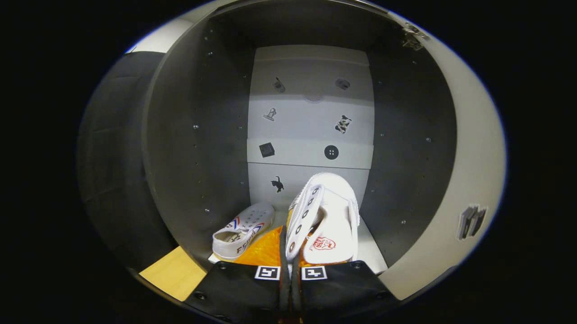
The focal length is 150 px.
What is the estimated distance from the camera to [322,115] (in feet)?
1.17

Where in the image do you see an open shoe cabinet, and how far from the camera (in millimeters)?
(198, 135), 202 millimeters

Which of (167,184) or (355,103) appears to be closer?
(167,184)

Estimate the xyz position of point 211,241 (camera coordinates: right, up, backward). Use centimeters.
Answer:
(-15.6, -16.5, -22.2)

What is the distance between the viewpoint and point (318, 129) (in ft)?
1.20

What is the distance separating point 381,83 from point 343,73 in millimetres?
117

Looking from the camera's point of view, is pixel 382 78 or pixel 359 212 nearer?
pixel 382 78

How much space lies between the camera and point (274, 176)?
0.41m

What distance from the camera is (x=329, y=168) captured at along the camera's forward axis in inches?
15.12

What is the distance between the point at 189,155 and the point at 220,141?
9.2 centimetres

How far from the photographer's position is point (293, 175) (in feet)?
1.31

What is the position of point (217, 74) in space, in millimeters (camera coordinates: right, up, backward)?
(-146, 211, -207)

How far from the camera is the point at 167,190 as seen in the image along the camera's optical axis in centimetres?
14.1

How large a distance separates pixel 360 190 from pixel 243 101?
1.410 ft

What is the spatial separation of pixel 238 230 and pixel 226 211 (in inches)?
2.34

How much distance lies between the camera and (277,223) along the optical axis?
1.176ft

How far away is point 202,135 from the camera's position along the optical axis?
211mm

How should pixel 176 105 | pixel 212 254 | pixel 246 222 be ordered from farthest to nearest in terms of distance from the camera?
pixel 246 222, pixel 212 254, pixel 176 105
